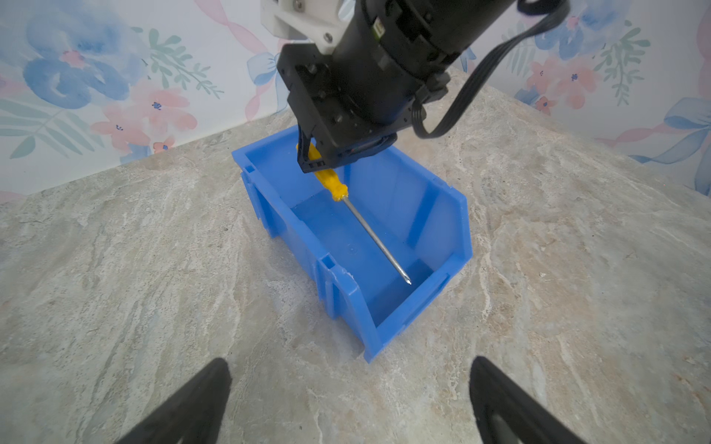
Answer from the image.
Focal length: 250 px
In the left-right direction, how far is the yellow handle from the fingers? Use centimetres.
1.9 centimeters to the left

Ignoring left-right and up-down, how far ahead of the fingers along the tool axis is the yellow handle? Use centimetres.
16.7 centimeters

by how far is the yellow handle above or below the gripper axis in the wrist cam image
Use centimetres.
2.1 centimeters up

